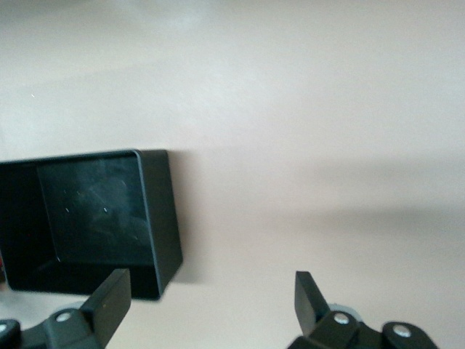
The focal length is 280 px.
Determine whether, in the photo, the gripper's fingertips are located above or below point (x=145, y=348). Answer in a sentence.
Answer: In the photo, the gripper's fingertips are above point (x=145, y=348).
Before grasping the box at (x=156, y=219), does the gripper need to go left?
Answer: Yes
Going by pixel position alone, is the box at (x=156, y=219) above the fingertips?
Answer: Yes.
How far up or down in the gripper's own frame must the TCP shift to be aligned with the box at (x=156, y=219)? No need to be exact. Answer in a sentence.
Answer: It's 0.04 meters down.
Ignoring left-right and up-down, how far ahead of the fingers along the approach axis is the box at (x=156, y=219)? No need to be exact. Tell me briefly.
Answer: 0.26 meters more.
